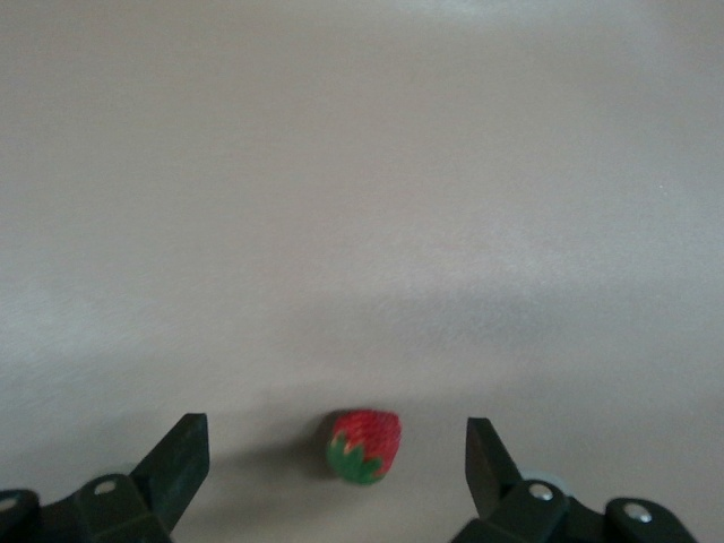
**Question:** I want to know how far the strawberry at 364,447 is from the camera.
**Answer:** 7.2 inches

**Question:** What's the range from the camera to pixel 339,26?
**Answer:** 9.3 inches

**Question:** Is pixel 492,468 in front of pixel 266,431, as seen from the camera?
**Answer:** Yep

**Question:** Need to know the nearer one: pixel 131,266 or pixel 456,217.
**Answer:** Pixel 131,266

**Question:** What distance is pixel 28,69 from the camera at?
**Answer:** 7.8 inches

